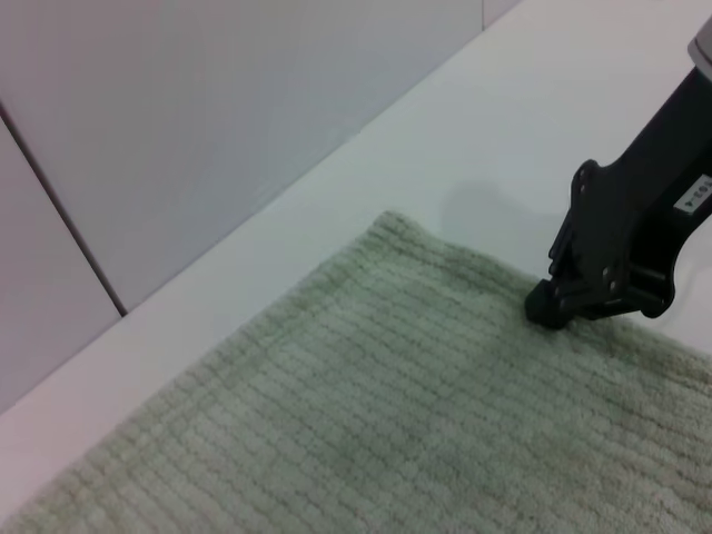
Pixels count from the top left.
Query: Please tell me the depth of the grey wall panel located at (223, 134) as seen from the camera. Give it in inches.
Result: Its depth is about 16.3 inches.
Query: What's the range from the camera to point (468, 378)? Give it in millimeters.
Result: I'd estimate 336 millimeters.
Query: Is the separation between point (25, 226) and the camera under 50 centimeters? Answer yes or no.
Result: Yes.
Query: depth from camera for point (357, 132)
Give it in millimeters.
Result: Maybe 513 millimeters.
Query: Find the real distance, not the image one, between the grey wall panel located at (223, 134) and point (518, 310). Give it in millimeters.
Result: Estimated: 205 millimeters.
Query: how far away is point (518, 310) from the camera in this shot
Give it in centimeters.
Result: About 36.2 centimeters.
